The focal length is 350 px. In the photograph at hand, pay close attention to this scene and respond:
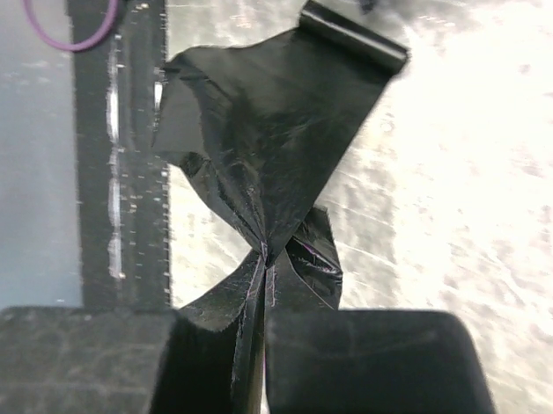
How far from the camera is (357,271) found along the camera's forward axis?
393 mm

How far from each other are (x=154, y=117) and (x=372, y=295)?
0.33 metres

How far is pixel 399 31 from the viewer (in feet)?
1.24

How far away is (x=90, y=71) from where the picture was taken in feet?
1.39

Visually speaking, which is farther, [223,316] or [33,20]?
[33,20]

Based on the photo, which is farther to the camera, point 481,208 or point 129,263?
point 129,263

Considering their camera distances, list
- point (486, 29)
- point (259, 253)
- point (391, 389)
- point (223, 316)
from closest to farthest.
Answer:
1. point (391, 389)
2. point (223, 316)
3. point (259, 253)
4. point (486, 29)

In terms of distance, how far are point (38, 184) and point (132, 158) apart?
0.431ft

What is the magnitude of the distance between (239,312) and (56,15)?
20.13 inches

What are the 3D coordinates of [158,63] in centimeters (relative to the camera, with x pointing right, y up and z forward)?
(-14.1, 17.2, 41.5)

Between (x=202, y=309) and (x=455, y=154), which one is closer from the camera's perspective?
(x=202, y=309)

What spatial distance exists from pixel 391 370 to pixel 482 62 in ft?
1.42

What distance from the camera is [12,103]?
440mm

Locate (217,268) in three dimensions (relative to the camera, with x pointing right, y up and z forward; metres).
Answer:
(-0.070, -0.074, 0.415)

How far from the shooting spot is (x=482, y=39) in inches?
14.37

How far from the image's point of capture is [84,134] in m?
0.43

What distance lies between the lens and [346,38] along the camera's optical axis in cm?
36.2

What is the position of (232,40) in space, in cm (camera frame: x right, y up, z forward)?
(-5.2, 19.4, 40.1)

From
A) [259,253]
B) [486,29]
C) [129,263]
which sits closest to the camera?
[259,253]

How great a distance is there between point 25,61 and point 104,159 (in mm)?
164

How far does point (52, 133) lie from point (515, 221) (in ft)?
1.82

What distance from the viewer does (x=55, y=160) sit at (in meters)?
0.43

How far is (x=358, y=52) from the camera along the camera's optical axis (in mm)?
364
